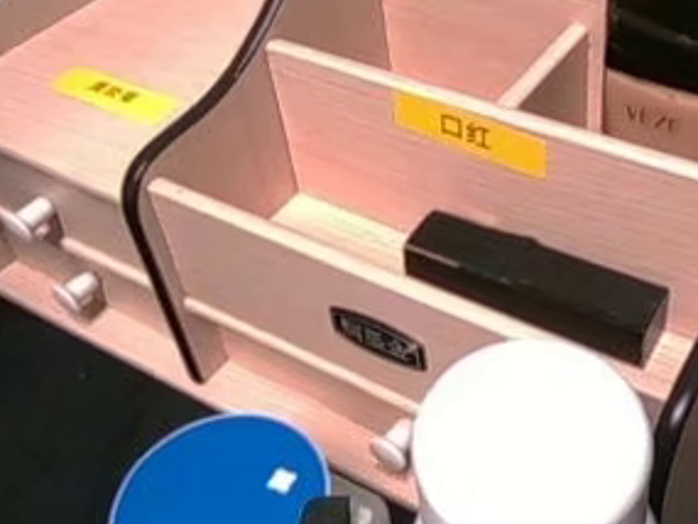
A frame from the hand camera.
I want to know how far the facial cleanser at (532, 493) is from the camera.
It's roughly 5.3 inches from the lens.
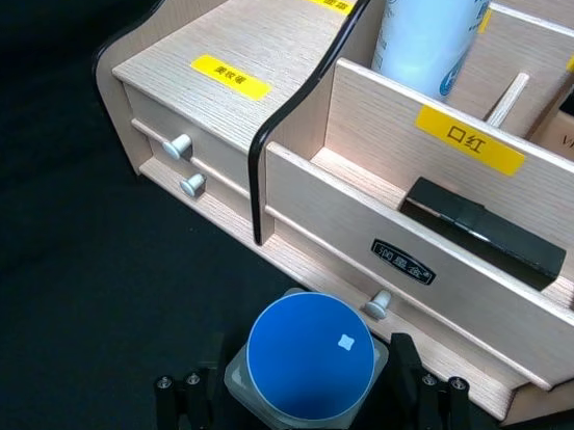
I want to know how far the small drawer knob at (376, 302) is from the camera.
It's roughly 8.4 inches from the lens.
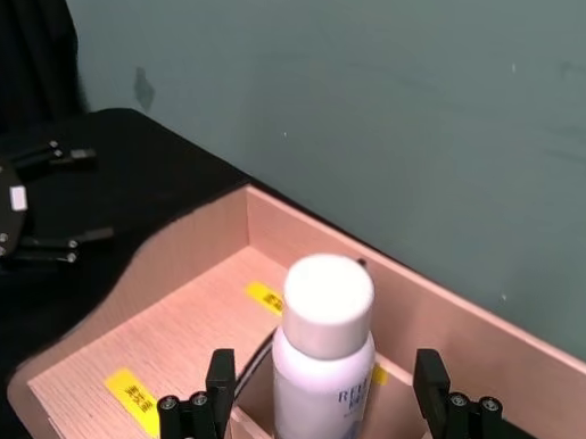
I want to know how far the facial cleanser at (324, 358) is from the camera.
It's roughly 6.7 inches from the lens.
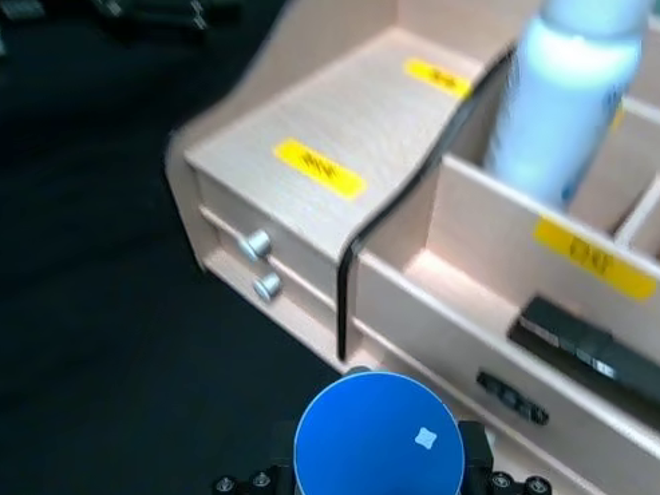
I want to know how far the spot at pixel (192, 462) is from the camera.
It's roughly 9.7 inches from the lens.
